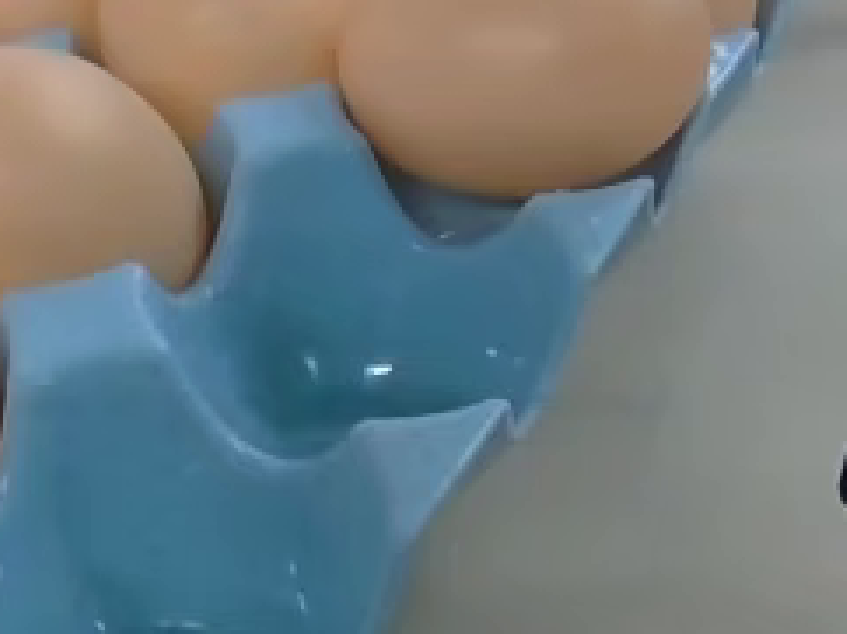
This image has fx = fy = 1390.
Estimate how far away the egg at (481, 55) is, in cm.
18.6
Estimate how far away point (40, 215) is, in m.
0.160
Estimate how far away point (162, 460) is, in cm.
15.3
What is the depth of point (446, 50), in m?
0.180
